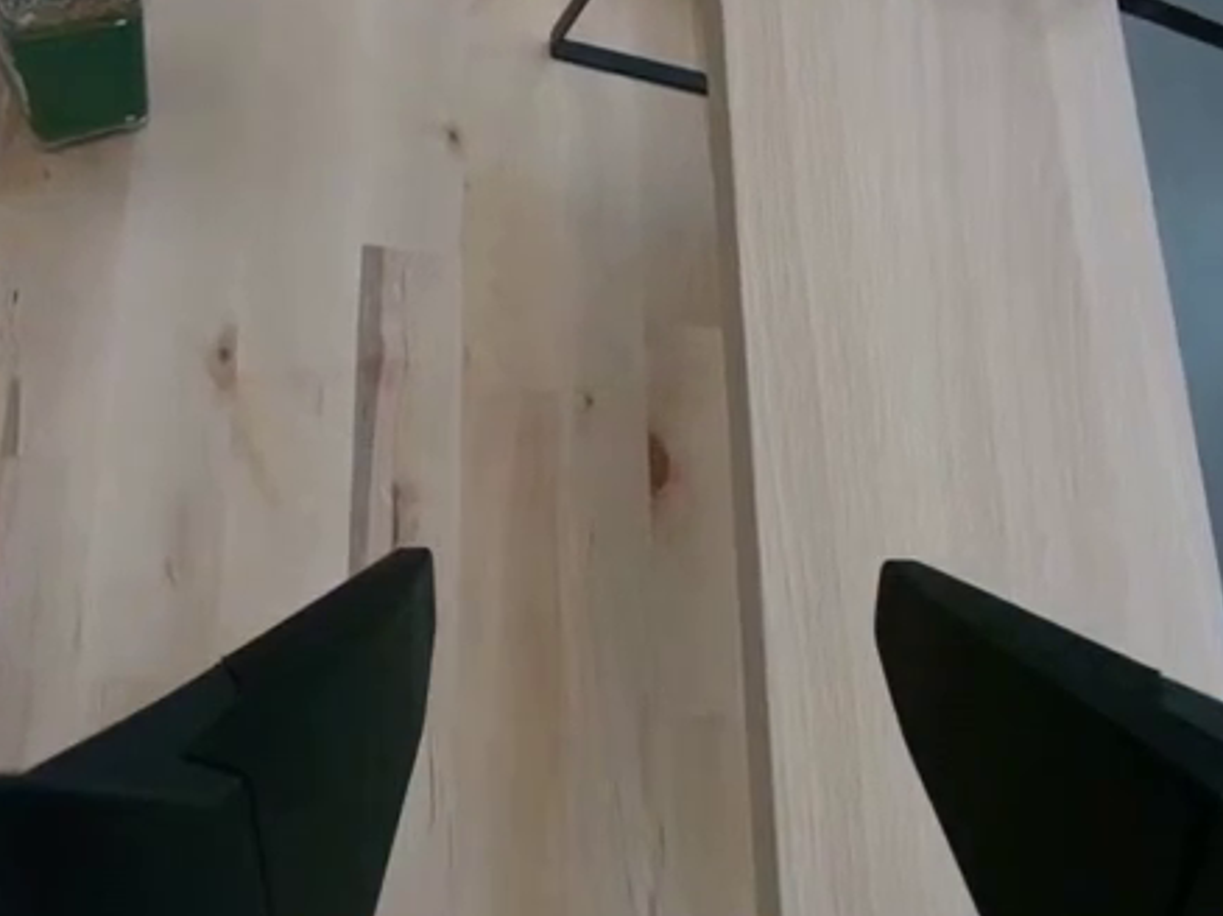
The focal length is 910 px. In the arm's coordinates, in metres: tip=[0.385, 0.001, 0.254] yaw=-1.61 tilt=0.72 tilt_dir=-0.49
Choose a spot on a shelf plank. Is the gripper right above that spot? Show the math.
Shelf plank: pixel (939, 350)
Spot straight below the gripper: (359, 667)
Error right in the image ≈ 0.159 m
Error up in the image ≈ 0.097 m
Image right, in the arm's axes = (cos(yaw), sin(yaw)) = (cos(-1.61), sin(-1.61)) = (-0.039, -0.999)
Image up, in the arm's axes = (-sin(yaw), cos(yaw)) = (0.999, -0.039)
Move = error right × image right + error up × image up = 0.159 × (-0.039, -0.999) + 0.097 × (0.999, -0.039) = (0.091, -0.163) m
Goal = tip + move = (0.385, 0.001) + (0.091, -0.163) = (0.476, -0.162) m
Length of the move = √(0.091² + (-0.163)²) = 0.187 m
Lined up (within 0.02 m)? 0.187 ≥ 0.02, so no
